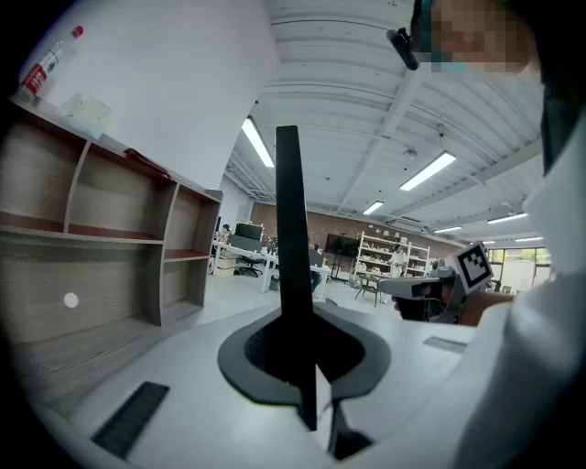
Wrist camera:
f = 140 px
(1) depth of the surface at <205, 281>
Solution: ~61.0cm
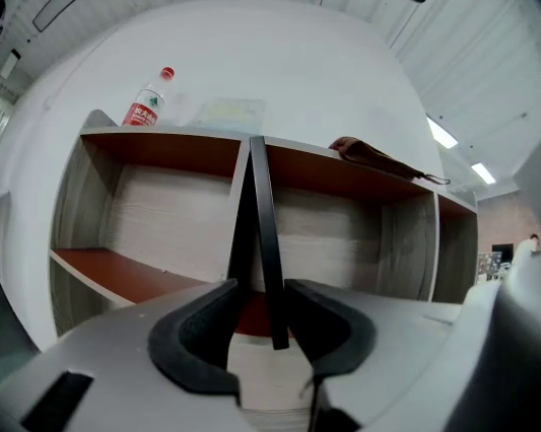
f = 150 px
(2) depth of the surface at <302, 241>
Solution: ~28.9cm
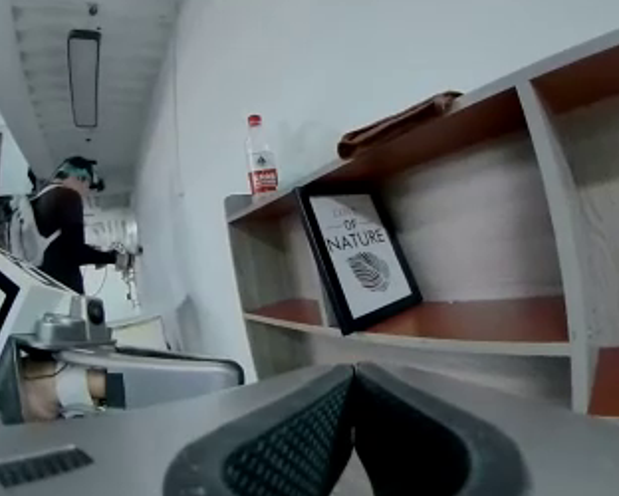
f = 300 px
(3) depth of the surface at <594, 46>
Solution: ~12.4cm
